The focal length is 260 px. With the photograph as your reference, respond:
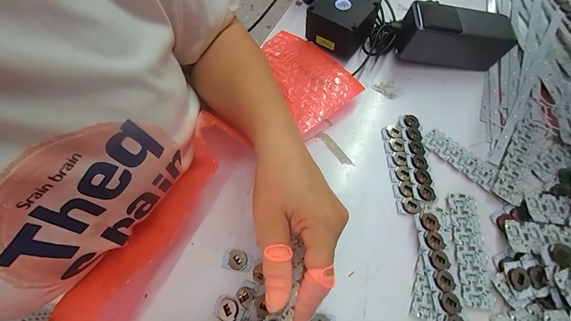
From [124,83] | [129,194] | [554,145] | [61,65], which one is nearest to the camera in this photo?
[61,65]

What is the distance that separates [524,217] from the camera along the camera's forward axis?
10.51 inches

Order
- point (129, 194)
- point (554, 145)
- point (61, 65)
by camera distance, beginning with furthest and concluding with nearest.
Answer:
point (554, 145)
point (129, 194)
point (61, 65)

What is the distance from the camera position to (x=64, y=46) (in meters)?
0.153

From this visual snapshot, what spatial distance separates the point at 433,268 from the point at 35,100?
32.6 centimetres

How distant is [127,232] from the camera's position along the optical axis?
22.4cm

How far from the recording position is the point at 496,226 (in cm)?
27.3

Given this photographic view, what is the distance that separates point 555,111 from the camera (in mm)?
314

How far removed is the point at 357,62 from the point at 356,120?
101 millimetres

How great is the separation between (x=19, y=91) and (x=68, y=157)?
0.044 metres

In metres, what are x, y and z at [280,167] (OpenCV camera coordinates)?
(-0.004, 0.005, 0.206)

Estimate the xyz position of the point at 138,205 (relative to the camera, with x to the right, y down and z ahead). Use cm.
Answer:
(-12.1, 3.7, 21.7)

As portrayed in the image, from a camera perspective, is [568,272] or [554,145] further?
[554,145]

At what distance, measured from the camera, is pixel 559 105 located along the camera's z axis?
0.316 metres

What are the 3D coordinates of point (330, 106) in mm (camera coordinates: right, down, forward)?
(53, -64, 311)

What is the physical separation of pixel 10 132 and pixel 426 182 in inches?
13.36

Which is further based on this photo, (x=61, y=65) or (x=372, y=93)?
(x=372, y=93)

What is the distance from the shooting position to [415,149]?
1.002 feet

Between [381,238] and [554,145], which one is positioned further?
[554,145]

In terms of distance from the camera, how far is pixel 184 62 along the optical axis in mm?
291

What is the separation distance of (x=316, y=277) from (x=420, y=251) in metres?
0.137

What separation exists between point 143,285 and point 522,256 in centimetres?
36.7

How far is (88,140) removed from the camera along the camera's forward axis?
6.77 inches
